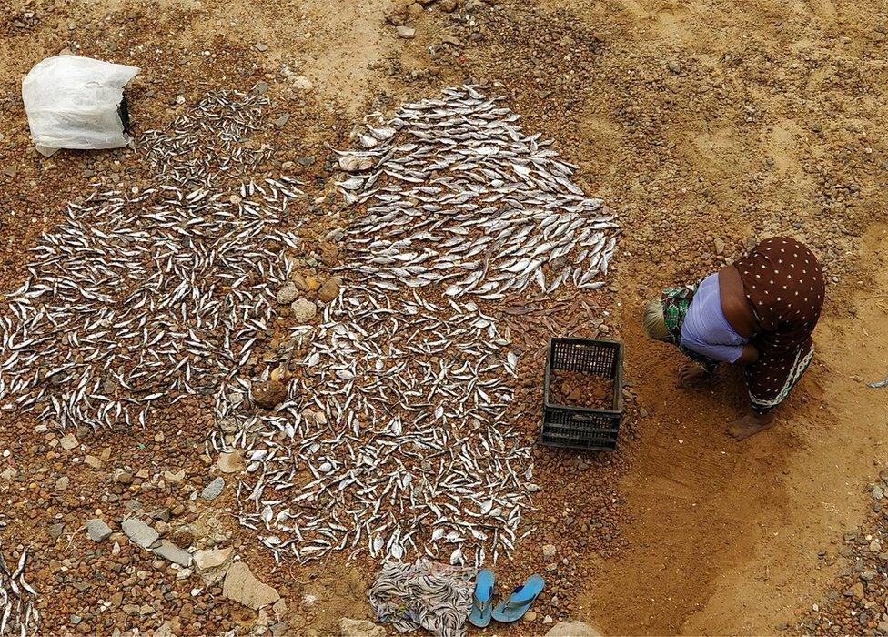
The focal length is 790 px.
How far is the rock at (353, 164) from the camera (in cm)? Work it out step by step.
Edges: (337, 163), (373, 163)
Real size ≈ 26.4 cm
Size in pixels = 373 - 337 = 36 px
Depth = focal length × real size / size in pixels = 790 × 26.4 / 36 = 579.3 cm
